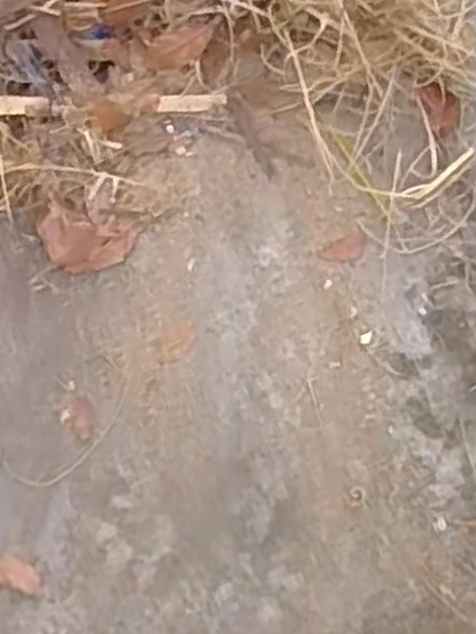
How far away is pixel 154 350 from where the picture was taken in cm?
105.7

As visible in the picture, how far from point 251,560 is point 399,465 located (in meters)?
0.206

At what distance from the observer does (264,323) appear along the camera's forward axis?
1.068 m

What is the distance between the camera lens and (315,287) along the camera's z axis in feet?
3.512

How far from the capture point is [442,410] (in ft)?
3.412

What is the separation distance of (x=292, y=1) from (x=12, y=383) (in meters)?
0.584

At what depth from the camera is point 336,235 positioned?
3.534 feet

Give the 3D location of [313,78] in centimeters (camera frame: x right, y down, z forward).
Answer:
(9.3, -29.4, 102.7)

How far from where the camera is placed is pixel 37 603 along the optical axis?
3.340 feet

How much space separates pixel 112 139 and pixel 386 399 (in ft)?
1.538

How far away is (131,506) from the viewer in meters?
1.032

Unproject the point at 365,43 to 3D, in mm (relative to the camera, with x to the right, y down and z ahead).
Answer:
(155, -333, 1006)

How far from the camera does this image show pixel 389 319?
105.8cm

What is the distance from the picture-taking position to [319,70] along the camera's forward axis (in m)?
1.024

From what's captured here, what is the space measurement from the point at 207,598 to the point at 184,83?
2.048 feet

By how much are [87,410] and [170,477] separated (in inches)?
5.11

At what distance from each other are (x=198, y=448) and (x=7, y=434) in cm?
23.4

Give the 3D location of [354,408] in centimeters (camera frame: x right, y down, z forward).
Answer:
(14.1, 10.9, 104.3)
